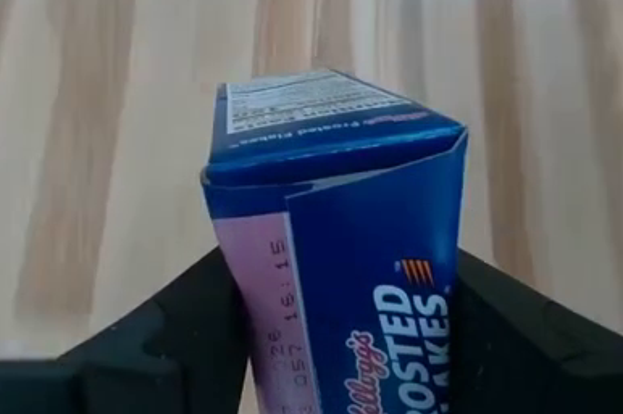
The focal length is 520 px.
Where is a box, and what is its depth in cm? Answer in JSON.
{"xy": [333, 174], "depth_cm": 7.5}
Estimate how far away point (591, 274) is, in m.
0.359
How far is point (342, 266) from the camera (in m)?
0.077
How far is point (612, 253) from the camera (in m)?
0.365
